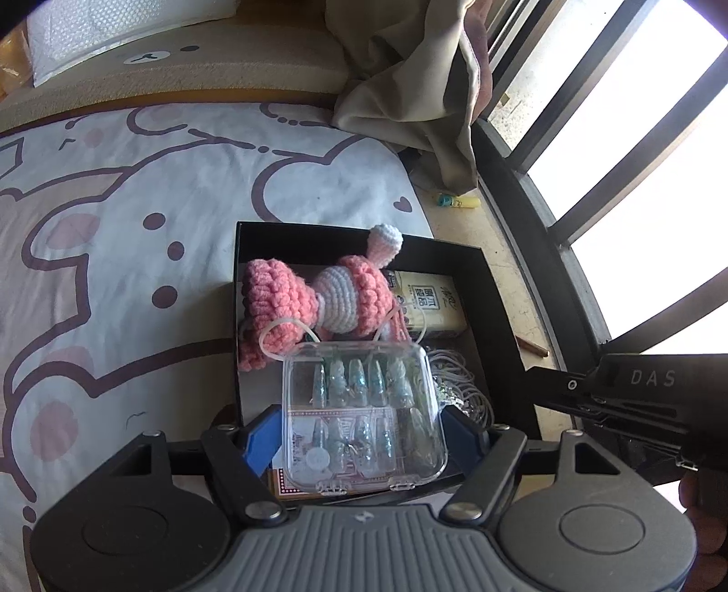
Distance of the surface at <506, 349> relative to the surface at <452, 301>? Roughly is fine.
=> The surface at <452, 301> and the surface at <506, 349> sit about 65 mm from each other.
What's the depth to the surface at <339, 64>? Roughly is fine.
=> Looking through the camera, the surface at <339, 64> is about 354 mm away.
If you measured straight from the surface at <339, 64> to the surface at <416, 145> with a ruler, what would you get? Roughly is fine.
=> The direct distance between the surface at <339, 64> and the surface at <416, 145> works out to 161 mm.
how far is the surface at <484, 104> from the surface at <287, 288> in real life
Roughly is fine.
=> The vector from the surface at <287, 288> to the surface at <484, 104> has a length of 394 mm.
The surface at <484, 104> and the surface at <506, 349>: which one is nearer to the camera?
=> Of the surface at <484, 104> and the surface at <506, 349>, the shallower in depth is the surface at <506, 349>.
Estimate the distance from the camera to the surface at <311, 477>. Roughly is fine.
=> The camera is separated from the surface at <311, 477> by 123 mm.
Compare the surface at <452, 301> with the surface at <287, 288>: which one is closer to the camera?
=> Of the surface at <452, 301> and the surface at <287, 288>, the one in front from the camera's view is the surface at <287, 288>.
I need to know if the surface at <416, 145> is closer than 800 mm to the camera. Reply YES or NO.
=> YES
